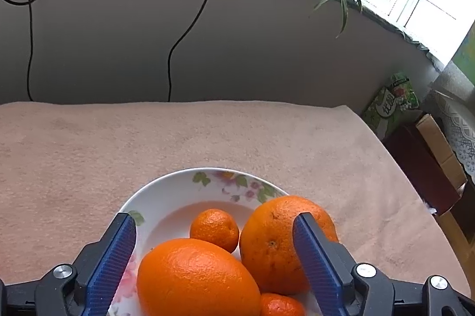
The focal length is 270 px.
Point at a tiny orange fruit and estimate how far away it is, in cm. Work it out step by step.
Location: (215, 227)
Endpoints: (194, 219), (239, 236)
Size in the image = √((239 − 194)² + (236 − 219)²) = 48 px
Real size ≈ 3.5 cm
Depth = focal length × real size / size in the image = 270 × 3.5 / 48 = 19.7 cm
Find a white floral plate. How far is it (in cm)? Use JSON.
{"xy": [164, 209], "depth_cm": 20.0}
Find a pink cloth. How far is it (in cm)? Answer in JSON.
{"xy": [17, 183], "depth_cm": 18.7}
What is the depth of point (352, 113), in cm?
47.1
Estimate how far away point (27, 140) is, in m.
0.22
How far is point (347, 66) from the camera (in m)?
0.61
